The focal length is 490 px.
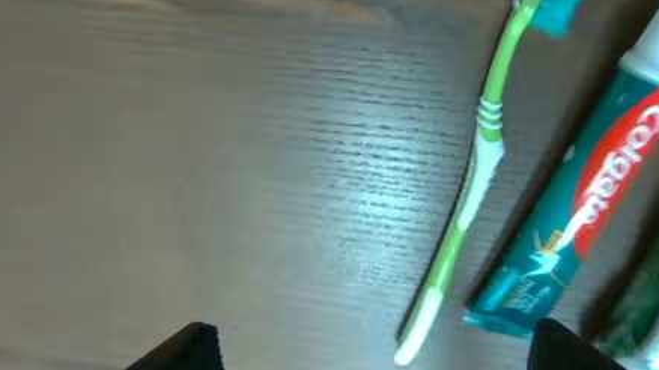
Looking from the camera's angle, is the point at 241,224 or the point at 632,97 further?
the point at 241,224

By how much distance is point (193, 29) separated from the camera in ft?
0.57

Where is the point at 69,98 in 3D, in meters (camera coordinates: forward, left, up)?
(0.194, 0.100, 0.034)

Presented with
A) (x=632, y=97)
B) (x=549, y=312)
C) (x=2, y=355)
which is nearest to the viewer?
(x=632, y=97)

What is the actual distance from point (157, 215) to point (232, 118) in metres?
0.06

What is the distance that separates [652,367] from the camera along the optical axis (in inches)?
6.88

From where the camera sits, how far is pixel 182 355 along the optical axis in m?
0.08

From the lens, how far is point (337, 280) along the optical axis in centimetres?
21.6

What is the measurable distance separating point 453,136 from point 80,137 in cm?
14.8

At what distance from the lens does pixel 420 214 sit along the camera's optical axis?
0.19 meters

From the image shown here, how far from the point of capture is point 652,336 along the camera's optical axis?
0.17m

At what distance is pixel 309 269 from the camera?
216mm

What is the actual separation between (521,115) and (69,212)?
0.19 m

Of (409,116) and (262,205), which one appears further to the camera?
(262,205)

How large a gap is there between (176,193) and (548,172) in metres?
0.15

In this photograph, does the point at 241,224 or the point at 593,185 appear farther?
the point at 241,224

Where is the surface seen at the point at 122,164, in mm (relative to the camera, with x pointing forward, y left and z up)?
(205, 84, 8)

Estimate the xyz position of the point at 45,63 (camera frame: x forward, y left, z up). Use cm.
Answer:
(18.9, 10.6, 4.6)

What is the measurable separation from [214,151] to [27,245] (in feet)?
0.36

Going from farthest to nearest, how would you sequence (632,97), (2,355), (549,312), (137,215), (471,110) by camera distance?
(2,355) > (137,215) > (549,312) > (471,110) > (632,97)

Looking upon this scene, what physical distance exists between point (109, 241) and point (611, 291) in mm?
219

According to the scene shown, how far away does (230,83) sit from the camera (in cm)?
18.0

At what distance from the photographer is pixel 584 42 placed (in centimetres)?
15.2
